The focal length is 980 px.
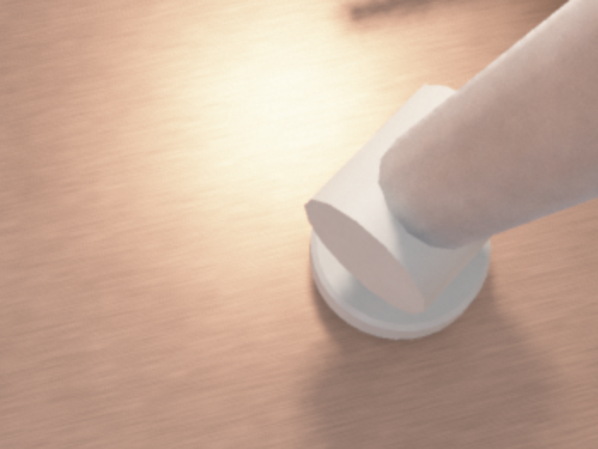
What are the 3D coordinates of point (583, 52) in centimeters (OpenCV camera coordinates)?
(9.8, -5.9, 33.5)

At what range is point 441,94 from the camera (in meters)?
0.601

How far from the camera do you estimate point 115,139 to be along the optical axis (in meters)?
0.762

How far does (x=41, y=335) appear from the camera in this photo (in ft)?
2.332

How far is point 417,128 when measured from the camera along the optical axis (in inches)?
20.58

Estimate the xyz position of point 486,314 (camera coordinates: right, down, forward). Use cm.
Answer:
(13.7, 6.6, 72.5)

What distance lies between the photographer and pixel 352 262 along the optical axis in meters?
0.632

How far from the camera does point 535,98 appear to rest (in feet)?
1.227

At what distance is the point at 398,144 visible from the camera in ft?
1.809

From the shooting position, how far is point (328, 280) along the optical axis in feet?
2.277

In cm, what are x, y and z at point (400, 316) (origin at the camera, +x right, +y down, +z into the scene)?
(7.1, 6.4, 68.7)

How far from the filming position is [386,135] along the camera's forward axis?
0.600m
